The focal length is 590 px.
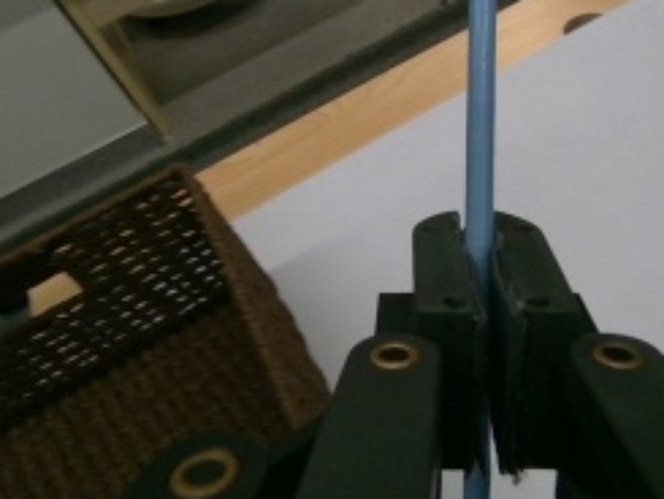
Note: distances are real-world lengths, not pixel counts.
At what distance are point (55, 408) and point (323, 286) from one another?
0.636 feet

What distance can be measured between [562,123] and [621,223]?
10.1 cm

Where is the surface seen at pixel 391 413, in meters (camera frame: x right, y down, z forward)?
(0.007, 0.017, 0.063)

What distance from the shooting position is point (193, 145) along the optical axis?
4.901 ft

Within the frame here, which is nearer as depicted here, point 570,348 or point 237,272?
point 570,348

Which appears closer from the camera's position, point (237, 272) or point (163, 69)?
point (237, 272)

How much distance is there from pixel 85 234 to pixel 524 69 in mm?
350

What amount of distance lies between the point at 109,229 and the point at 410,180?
8.22 inches

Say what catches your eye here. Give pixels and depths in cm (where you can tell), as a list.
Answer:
- hanger (478,77)
- dark brown wicker basket (107,296): 39.2 cm

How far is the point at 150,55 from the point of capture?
1788 millimetres

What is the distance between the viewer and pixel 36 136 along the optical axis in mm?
1393

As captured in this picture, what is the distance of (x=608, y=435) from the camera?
0.189ft

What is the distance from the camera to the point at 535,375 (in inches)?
2.98

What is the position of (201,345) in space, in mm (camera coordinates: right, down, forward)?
(-85, 64, 412)

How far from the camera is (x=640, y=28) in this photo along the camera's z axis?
45.3cm

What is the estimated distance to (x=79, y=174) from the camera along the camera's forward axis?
148.1cm

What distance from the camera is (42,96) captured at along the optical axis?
1.34 metres

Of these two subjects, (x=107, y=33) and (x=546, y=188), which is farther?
(x=107, y=33)
